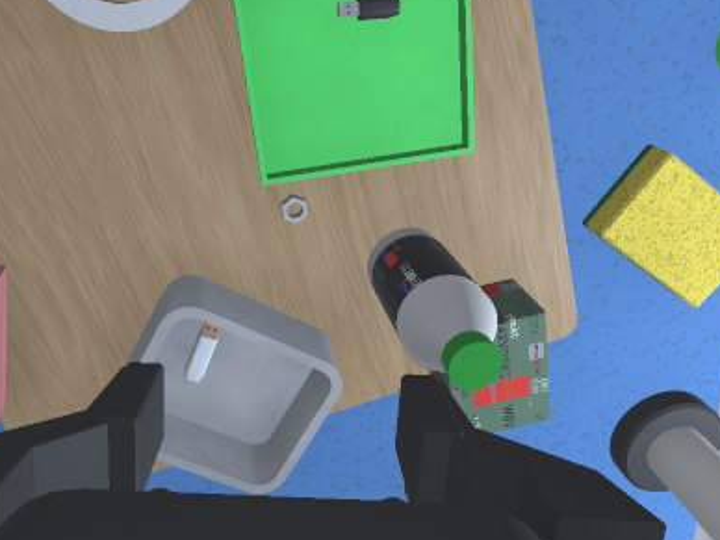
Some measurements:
Query: Does the bottle at 437,308 appear deeper in the image than the nut at 294,216?
Result: no
Query: Of the two, the point at 706,86 and the plug at 370,6, which is closest to the camera?
Result: The plug at 370,6 is in front.
Query: What's the range from the camera to the bin at 238,385?
Result: About 519 millimeters from the camera.
Query: Say which is nearer to the lens: the point at 622,49 or the point at 62,15.
Result: The point at 62,15.
Query: Tell me how far it is between the nut at 294,216 and the plug at 370,6.
Result: It's about 140 millimeters.
Query: Which sits in front relative to the camera, the point at 51,503 or the point at 420,279?
Result: The point at 51,503 is closer to the camera.
Query: How far does the point at 177,242 lie from the point of view of this shot?
Result: Estimated at 470 millimeters.
